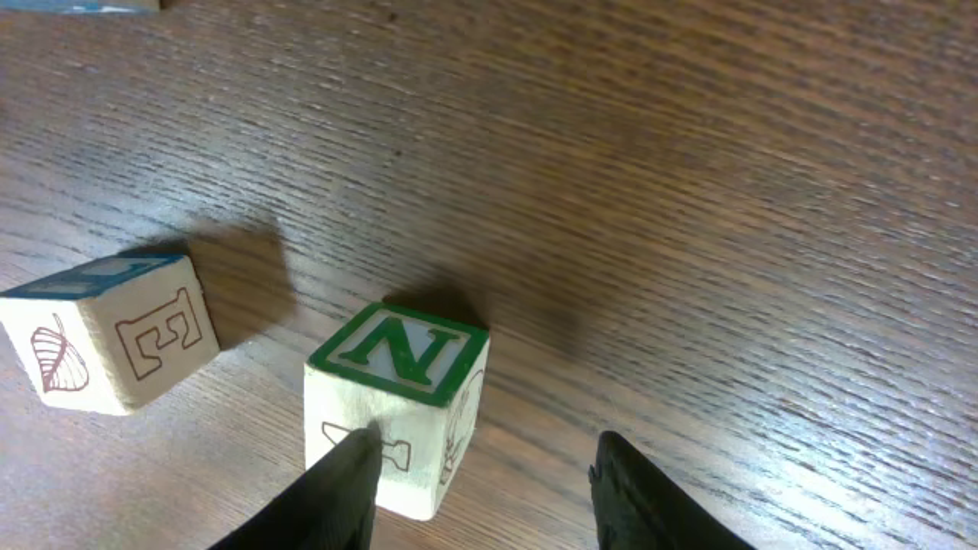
<question>In gripper-forward terms, how far away is the Z-marked block at 107,323 from the tips? Reply in plain English.</question>
<answer>Looks like 2 centimetres.</answer>
<question>Where's the Z-marked block at 107,323 relative to the claw, left or right? Reply in plain English.</question>
<answer>Looks like left.</answer>
